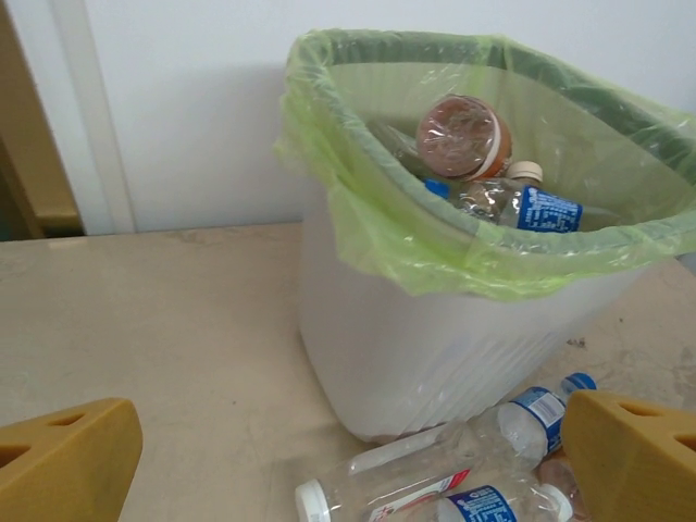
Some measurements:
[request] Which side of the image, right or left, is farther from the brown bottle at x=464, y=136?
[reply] left
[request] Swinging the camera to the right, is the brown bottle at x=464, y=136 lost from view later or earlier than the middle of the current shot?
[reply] later
